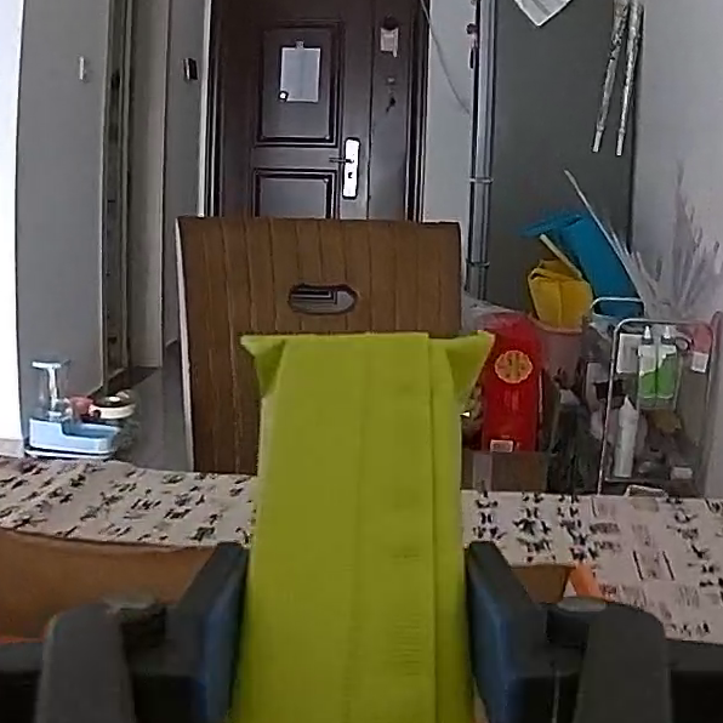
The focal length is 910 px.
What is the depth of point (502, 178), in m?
3.032
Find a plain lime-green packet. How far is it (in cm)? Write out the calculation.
Pixel: (360, 569)
Edges: (247, 570), (464, 574)
Size in the image = sqrt((464 - 247)**2 + (574 - 570)**2) = 217 px
True size ~ 3.2 cm
Depth = focal length * true size / size in the image = 910 * 3.2 / 217 = 13.4 cm
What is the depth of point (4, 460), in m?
0.707
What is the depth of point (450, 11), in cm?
453.2
